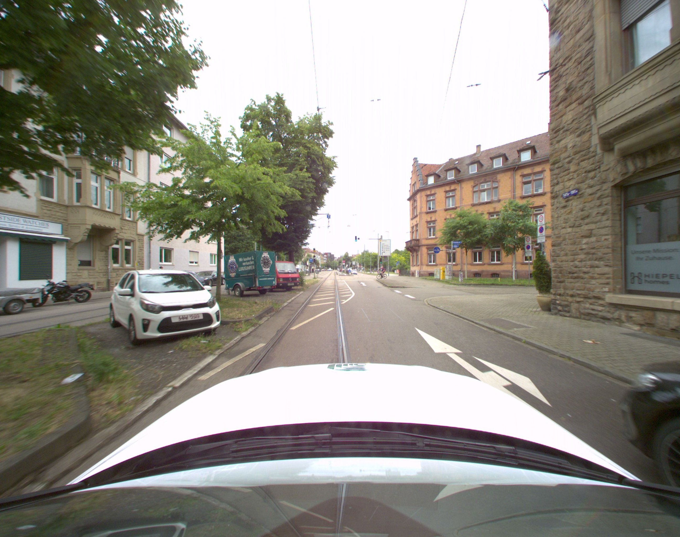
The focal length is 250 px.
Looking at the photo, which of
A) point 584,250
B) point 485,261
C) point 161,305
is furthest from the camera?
point 485,261

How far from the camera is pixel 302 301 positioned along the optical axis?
39.1 ft

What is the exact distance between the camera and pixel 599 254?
6.23m

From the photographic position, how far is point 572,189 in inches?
273

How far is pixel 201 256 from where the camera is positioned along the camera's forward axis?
97.3 ft

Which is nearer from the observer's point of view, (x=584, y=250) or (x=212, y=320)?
(x=212, y=320)

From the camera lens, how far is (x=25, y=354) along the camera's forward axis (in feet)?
12.9

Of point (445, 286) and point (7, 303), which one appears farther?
point (445, 286)

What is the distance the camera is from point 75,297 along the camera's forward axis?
39.5 ft

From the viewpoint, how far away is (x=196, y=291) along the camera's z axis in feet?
19.4

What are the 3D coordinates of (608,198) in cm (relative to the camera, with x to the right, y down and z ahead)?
(631, -163, 608)

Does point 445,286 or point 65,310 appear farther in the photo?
point 445,286

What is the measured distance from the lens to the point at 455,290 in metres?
17.4

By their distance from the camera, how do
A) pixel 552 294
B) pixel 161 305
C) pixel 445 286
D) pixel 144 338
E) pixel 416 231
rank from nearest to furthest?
1. pixel 144 338
2. pixel 161 305
3. pixel 552 294
4. pixel 445 286
5. pixel 416 231

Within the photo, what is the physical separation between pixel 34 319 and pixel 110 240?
10.7m

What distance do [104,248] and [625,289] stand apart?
25049 millimetres

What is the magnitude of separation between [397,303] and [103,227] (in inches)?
731

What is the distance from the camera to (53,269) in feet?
45.9

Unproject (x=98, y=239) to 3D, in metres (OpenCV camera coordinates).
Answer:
(-16.16, -1.77, 16.67)

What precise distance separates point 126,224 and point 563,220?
25.5 metres

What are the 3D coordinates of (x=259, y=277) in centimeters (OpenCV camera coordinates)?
(-430, 53, 1286)

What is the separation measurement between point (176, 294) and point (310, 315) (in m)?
3.89

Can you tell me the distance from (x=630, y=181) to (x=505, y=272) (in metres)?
26.6
